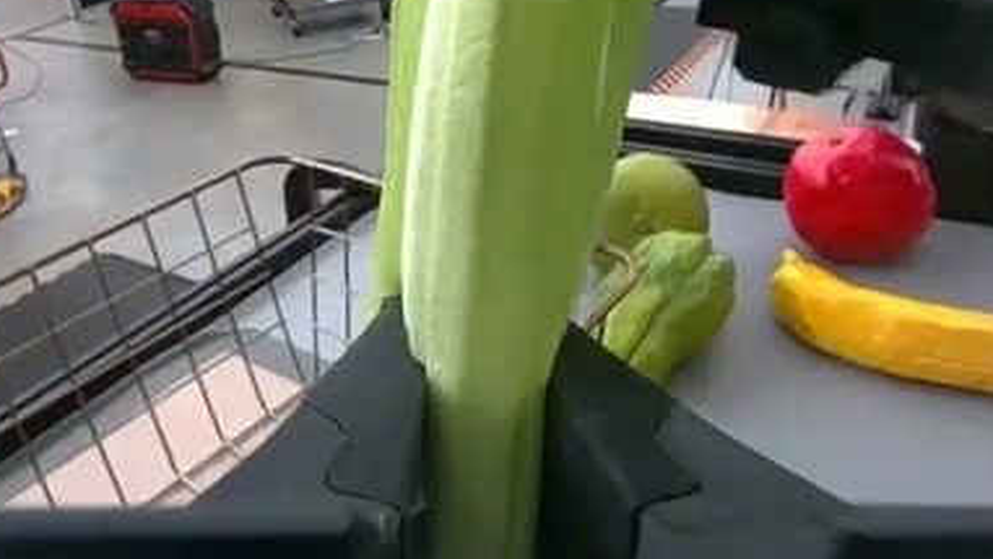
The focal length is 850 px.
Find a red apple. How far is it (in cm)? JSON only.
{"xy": [856, 178], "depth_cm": 48.4}
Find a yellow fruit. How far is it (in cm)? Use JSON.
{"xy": [989, 352], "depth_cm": 38.3}
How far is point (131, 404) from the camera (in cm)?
46.4
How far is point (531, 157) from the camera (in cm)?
8.2
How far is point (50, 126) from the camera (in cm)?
351.6
